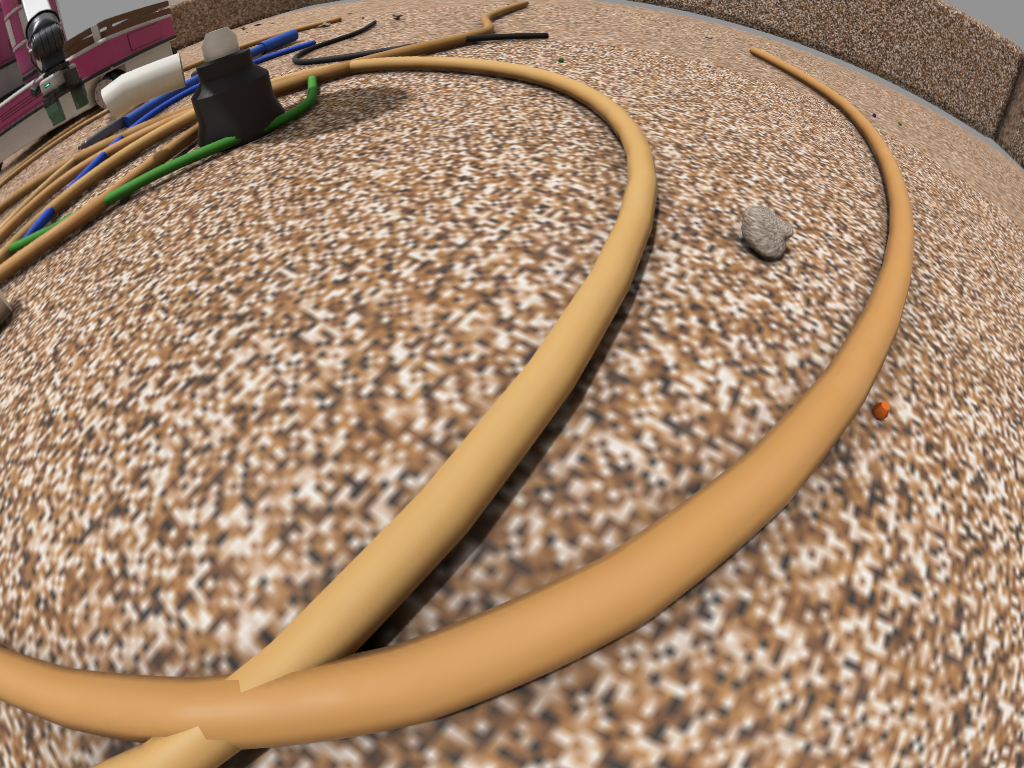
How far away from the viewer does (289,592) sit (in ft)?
0.467

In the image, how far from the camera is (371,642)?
0.134m

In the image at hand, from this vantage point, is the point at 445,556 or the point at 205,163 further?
the point at 205,163

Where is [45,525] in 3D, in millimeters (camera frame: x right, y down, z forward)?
(-240, 73, 144)

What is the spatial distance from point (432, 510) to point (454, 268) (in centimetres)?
15.5

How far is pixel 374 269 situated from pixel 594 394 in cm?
14.7

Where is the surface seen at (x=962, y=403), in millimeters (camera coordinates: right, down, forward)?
(282, 12, 193)

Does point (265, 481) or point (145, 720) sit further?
point (265, 481)

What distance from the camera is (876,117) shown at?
0.657m

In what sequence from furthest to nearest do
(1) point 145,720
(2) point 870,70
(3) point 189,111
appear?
(2) point 870,70 > (3) point 189,111 > (1) point 145,720

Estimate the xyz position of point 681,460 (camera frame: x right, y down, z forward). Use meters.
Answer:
(0.069, 0.031, 0.178)

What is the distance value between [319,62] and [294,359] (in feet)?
2.677

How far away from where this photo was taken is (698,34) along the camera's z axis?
1.051 metres

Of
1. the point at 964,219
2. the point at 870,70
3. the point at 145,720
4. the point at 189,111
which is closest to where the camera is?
the point at 145,720

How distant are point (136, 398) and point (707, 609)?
288 mm

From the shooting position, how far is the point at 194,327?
0.229 m

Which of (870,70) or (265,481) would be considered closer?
(265,481)

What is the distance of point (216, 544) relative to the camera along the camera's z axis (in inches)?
5.96

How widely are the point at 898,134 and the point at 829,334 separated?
83.4 centimetres

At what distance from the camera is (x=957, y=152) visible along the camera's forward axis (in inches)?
25.86

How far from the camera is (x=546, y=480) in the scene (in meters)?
0.173

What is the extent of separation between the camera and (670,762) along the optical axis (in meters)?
0.107

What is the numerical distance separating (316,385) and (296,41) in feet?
4.723
